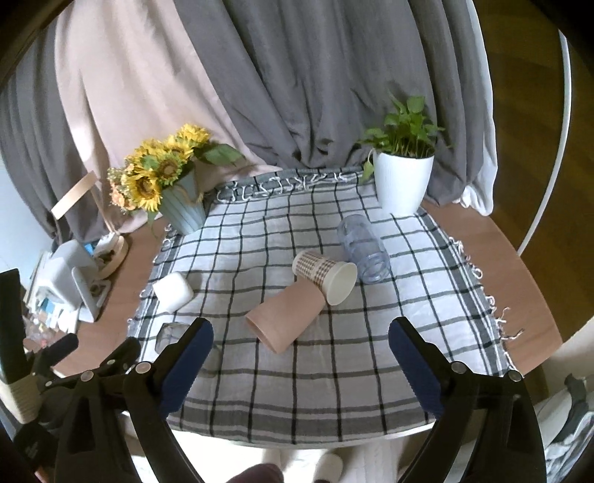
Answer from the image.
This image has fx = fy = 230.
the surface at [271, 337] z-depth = 28.2 cm
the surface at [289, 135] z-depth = 54.4 cm
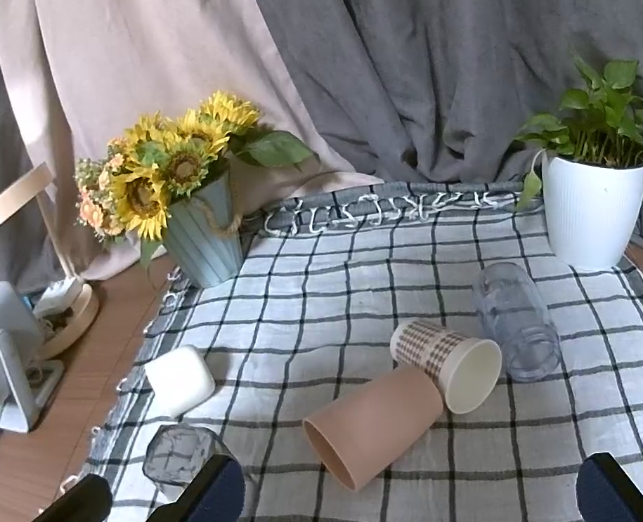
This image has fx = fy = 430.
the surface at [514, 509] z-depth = 27.6 cm
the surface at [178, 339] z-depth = 58.5 cm
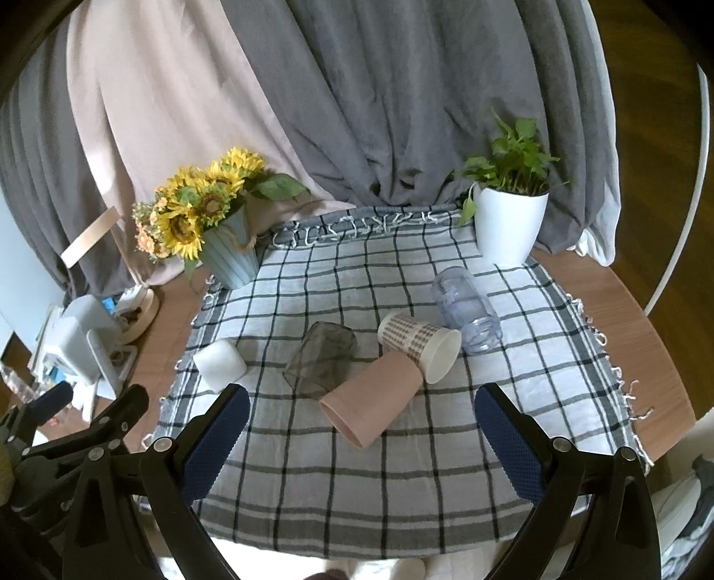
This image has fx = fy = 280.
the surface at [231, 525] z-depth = 21.7 cm
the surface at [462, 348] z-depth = 36.4 cm
